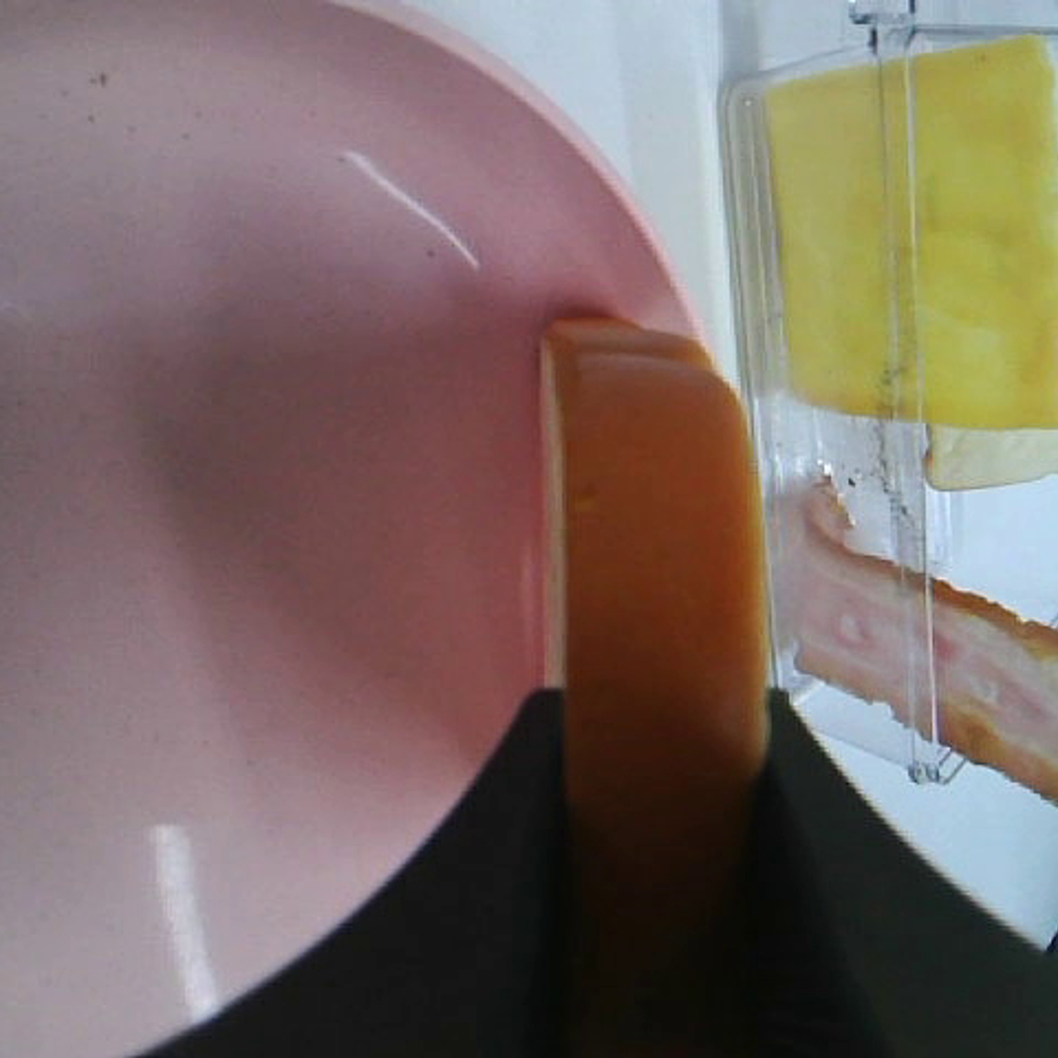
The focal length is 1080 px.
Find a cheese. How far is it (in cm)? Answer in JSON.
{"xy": [924, 296], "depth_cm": 24.4}
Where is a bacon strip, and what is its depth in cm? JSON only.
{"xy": [1032, 710], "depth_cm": 25.2}
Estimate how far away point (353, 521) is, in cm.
18.6
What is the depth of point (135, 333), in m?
0.154
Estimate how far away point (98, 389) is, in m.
0.151
